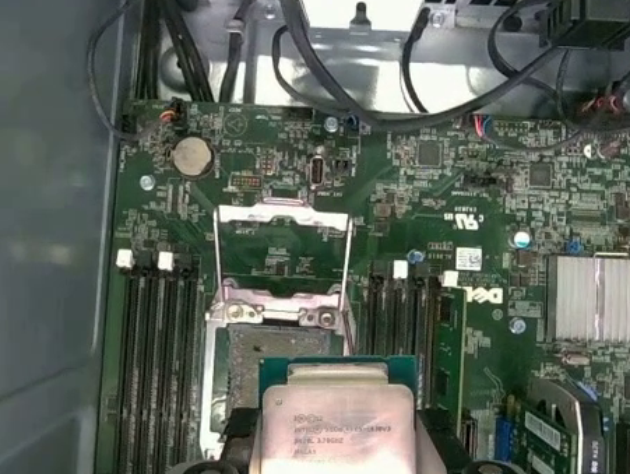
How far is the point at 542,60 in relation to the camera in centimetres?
26.9

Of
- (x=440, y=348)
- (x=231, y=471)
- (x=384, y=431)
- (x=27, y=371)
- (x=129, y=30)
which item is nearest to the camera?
(x=231, y=471)

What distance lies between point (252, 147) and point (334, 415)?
16.8cm

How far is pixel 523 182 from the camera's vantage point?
28.8 cm

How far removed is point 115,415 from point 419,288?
167 millimetres

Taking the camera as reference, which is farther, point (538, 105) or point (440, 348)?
point (538, 105)

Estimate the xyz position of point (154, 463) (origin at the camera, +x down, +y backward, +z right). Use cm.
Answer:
(11.4, -28.1, -8.1)

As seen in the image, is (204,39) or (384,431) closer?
(384,431)

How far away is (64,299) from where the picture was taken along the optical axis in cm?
24.3

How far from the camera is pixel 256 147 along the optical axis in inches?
11.37

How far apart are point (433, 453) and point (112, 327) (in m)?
0.20

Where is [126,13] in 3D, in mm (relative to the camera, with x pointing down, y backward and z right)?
(-118, -286, -100)

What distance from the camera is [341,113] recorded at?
0.28m

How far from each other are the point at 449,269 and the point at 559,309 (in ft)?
0.18

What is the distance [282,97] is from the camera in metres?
0.30

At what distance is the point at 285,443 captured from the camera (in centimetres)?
15.5

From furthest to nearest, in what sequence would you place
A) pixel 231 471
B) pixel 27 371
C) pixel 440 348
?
pixel 440 348 > pixel 27 371 > pixel 231 471

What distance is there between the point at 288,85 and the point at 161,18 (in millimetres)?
83

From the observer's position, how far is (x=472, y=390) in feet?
0.93

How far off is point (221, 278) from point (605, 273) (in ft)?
0.63

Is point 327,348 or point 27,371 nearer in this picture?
point 27,371

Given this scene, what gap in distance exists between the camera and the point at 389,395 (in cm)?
15.9

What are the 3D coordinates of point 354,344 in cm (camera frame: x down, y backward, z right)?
(5.5, -28.5, 2.0)
